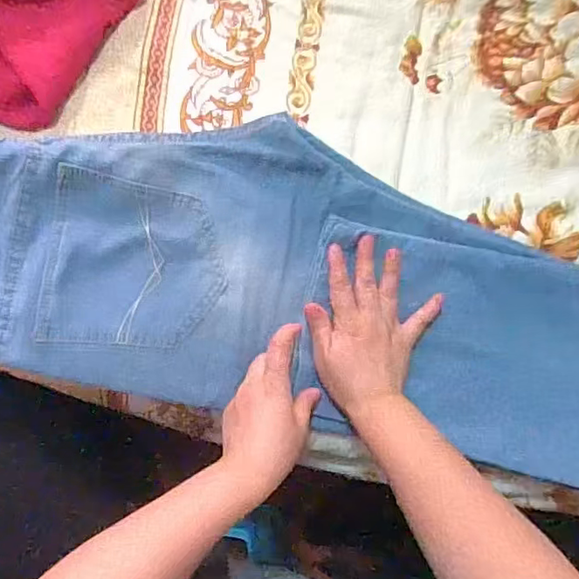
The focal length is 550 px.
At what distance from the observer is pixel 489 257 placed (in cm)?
54.8

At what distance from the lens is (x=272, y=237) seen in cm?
52.2

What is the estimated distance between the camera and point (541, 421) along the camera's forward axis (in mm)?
534

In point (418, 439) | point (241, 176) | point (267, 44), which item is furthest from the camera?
point (267, 44)

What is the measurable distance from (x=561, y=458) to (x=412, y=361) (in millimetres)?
148

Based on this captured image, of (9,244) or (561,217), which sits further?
(561,217)

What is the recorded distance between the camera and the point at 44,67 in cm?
50.2

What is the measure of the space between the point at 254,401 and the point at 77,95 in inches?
13.29

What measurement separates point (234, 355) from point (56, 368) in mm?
163

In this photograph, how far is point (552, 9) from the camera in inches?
24.73

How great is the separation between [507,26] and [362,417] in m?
0.420

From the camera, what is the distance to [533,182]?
23.22 inches

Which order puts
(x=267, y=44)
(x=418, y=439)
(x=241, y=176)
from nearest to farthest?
1. (x=418, y=439)
2. (x=241, y=176)
3. (x=267, y=44)

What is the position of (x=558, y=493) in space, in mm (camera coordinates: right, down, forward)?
(247, 199, 570)

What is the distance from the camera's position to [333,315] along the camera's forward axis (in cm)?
52.0

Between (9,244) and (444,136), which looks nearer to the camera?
(9,244)

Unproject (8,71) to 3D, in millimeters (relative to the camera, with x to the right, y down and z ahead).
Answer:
(-262, -201, 488)

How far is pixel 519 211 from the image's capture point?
580 mm

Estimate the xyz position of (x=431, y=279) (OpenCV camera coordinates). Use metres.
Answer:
(0.122, -0.005, 0.542)

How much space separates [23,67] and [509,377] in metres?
0.528

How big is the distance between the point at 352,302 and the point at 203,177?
0.177 m

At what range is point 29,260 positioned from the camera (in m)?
0.470

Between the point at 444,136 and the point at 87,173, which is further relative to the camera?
the point at 444,136
